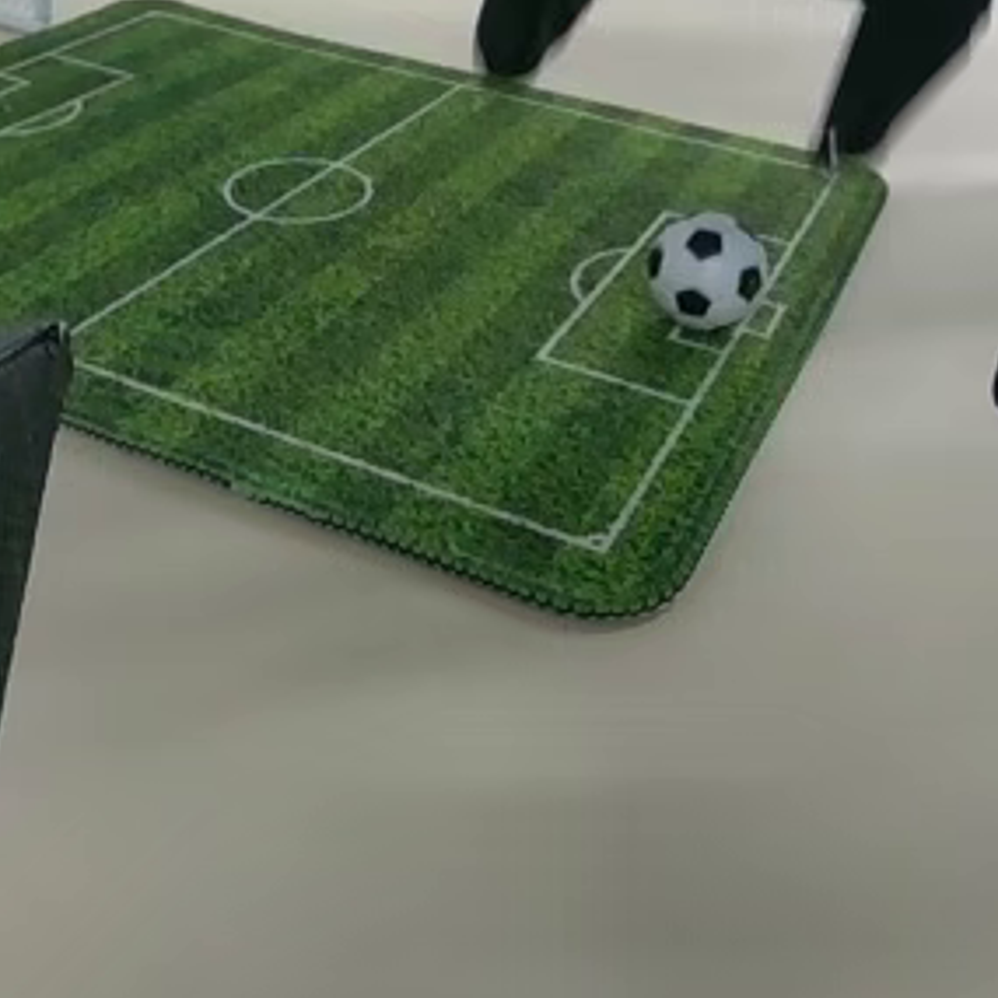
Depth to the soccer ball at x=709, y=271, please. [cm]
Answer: 26.6 centimetres.
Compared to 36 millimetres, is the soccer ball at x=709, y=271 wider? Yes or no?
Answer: No.
